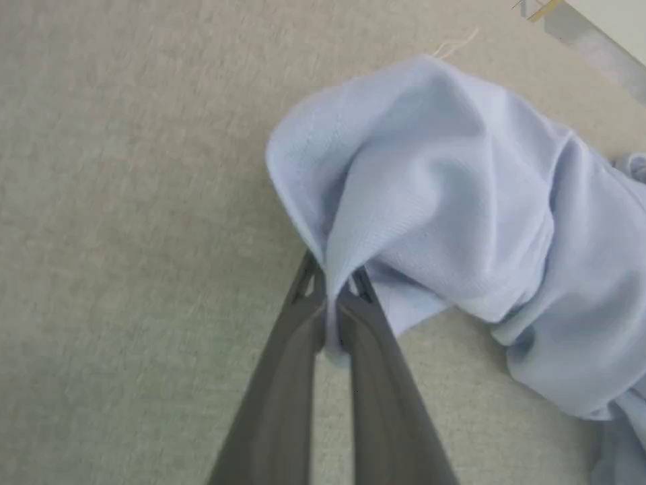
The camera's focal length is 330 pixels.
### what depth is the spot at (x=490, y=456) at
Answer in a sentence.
Relative to the camera, the spot at (x=490, y=456) sits at a depth of 17.4 cm.

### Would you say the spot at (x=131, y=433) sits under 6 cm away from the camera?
No

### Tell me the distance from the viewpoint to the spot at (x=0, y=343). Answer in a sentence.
The spot at (x=0, y=343) lies at roughly 10.9 cm from the camera.

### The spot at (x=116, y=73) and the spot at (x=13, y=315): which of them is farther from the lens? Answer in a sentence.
Of the spot at (x=116, y=73) and the spot at (x=13, y=315), the one sitting further away is the spot at (x=116, y=73).

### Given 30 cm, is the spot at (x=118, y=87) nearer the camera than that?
Yes

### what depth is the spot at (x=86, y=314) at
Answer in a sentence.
The depth of the spot at (x=86, y=314) is 11.9 cm.

